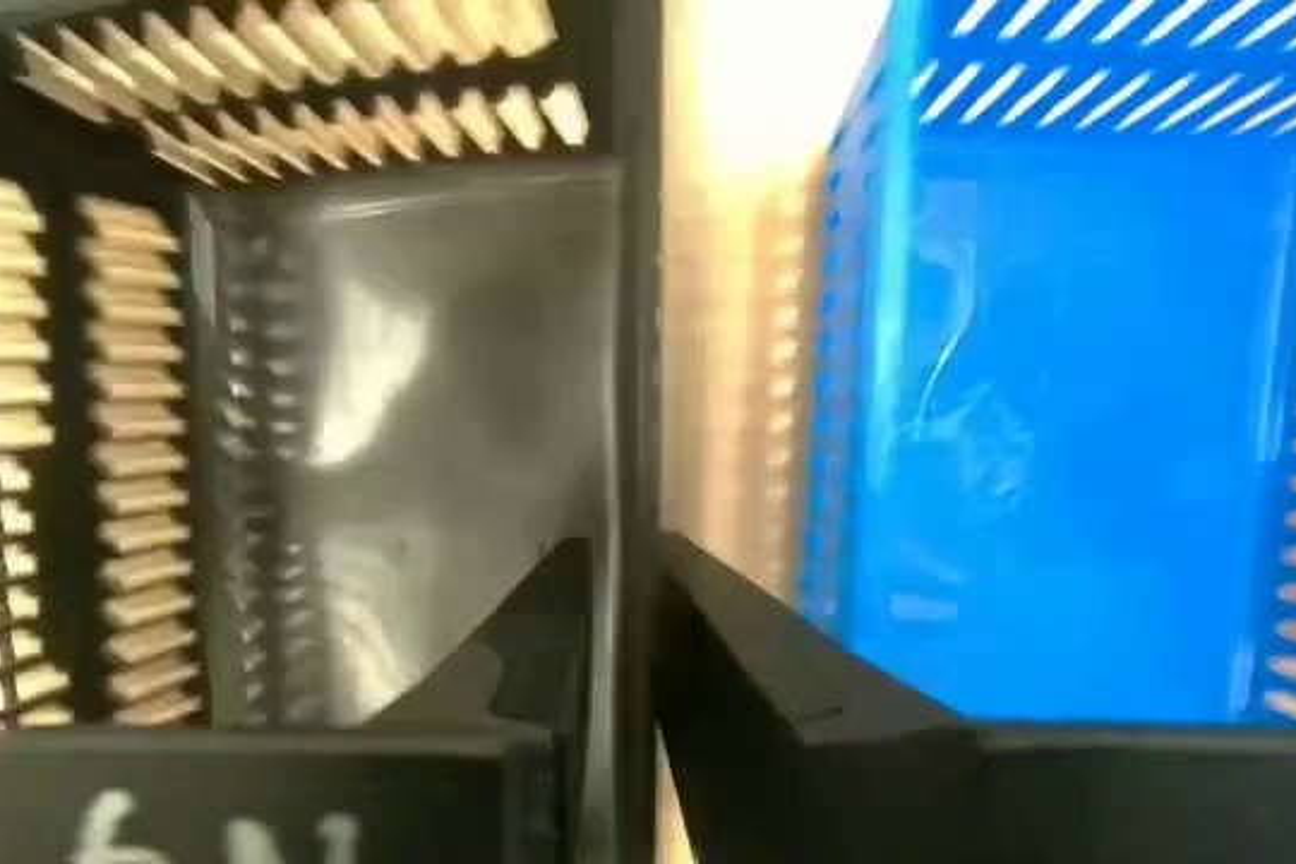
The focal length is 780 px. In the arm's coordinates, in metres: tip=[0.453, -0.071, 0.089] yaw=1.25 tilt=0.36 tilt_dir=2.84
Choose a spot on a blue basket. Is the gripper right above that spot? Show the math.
Blue basket: at (1054, 562)
Spot straight below the gripper: (595, 524)
Offset right in the image ≈ 0.093 m
Offset up in the image ≈ -0.007 m
Image right, in the arm's axes = (cos(yaw), sin(yaw)) = (cos(1.25), sin(1.25)) = (0.315, 0.949)
Image up, in the arm's axes = (-sin(yaw), cos(yaw)) = (-0.949, 0.315)
Move = offset right * image right + offset up * image up = 0.093 * (0.315, 0.949) + (-0.007) * (-0.949, 0.315) = (0.036, 0.086) m
Goal = tip + move = (0.453, -0.071) + (0.036, 0.086) = (0.489, 0.015) m
Length of the move = sqrt(0.036^2 + 0.086^2) = 0.093 m
Lined up (within 0.02 m)? 0.093 >= 0.02, so no
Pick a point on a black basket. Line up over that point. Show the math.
Black basket: at (260, 289)
Spot straight below the gripper: (595, 524)
Offset right in the image ≈ -0.070 m
Offset up in the image ≈ 0.048 m
Image right, in the arm's axes = (cos(yaw), sin(yaw)) = (cos(1.25), sin(1.25)) = (0.315, 0.949)
Image up, in the arm's axes = (-sin(yaw), cos(yaw)) = (-0.949, 0.315)
Move = offset right * image right + offset up * image up = -0.070 * (0.315, 0.949) + 0.048 * (-0.949, 0.315) = (-0.068, -0.051) m
Goal = tip + move = (0.453, -0.071) + (-0.068, -0.051) = (0.385, -0.122) m
Length of the move = sqrt((-0.068)^2 + (-0.051)^2) = 0.085 m
Already lined up (within 0.02 m)? 0.085 >= 0.02, so no
